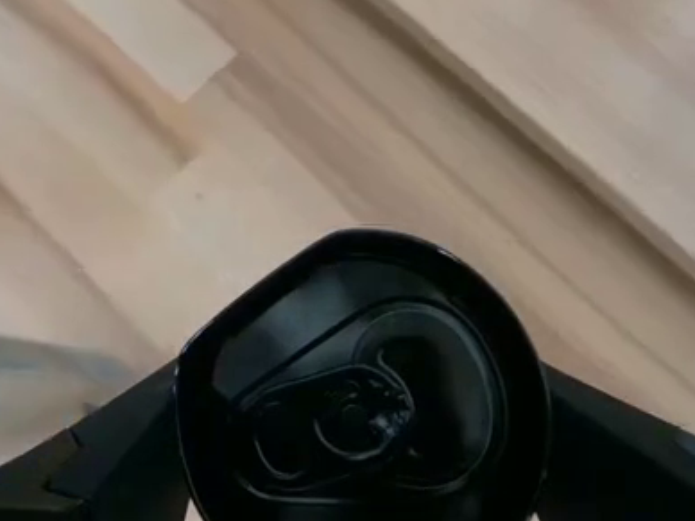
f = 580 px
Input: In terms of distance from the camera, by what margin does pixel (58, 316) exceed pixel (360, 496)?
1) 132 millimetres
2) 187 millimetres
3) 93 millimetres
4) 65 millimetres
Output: 2
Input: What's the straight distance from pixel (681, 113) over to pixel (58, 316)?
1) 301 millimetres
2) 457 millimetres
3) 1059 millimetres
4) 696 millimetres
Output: 1
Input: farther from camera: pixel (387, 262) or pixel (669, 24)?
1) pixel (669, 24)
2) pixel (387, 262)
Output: 1
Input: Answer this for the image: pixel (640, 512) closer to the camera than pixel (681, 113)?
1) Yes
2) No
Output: 1
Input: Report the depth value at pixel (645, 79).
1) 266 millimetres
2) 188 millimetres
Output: 1
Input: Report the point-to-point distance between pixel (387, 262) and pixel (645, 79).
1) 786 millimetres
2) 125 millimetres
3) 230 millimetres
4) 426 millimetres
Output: 3
